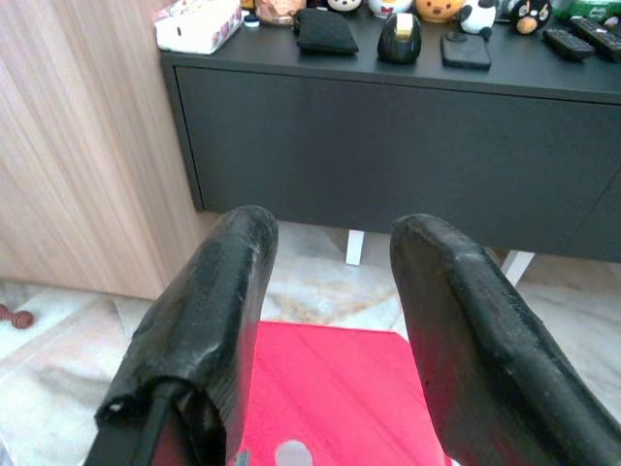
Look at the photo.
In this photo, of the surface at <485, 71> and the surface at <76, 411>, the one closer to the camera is the surface at <485, 71>.
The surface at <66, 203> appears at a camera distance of 69 centimeters.
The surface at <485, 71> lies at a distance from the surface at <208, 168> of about 54 centimeters.
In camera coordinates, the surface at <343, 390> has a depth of 36 centimeters.
